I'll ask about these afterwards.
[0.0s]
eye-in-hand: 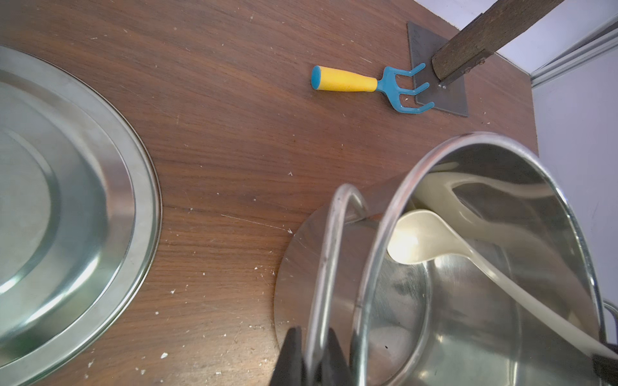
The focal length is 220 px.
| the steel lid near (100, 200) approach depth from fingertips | 0.110 meters. |
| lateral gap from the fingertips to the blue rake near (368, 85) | 0.090 meters right. |
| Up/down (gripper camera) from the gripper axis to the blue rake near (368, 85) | Up. |
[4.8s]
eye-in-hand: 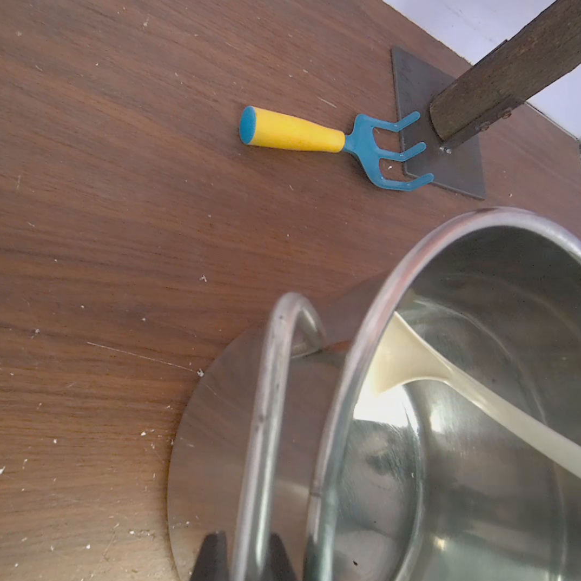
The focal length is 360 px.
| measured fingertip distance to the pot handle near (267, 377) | 0.039 meters. |
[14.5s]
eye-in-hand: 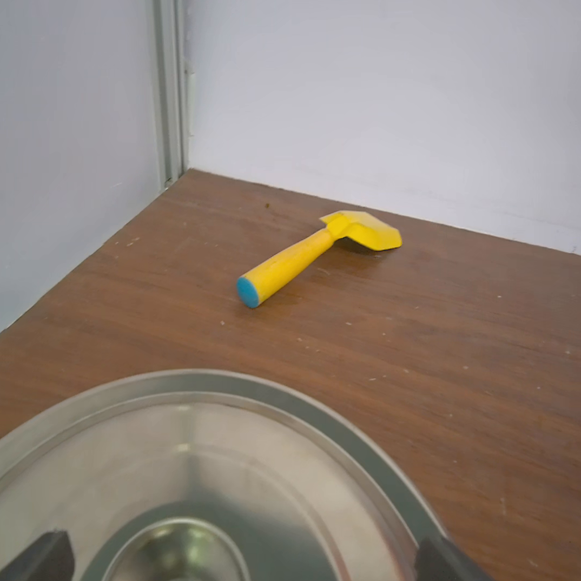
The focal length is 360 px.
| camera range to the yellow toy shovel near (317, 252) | 0.369 meters. |
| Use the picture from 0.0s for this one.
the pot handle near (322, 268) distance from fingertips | 0.029 meters. |
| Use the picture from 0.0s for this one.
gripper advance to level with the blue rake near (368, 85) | 0.306 meters. |
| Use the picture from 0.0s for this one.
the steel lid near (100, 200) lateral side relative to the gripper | Left. |
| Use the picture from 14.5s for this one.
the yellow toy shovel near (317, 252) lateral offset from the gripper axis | 0.079 meters right. |
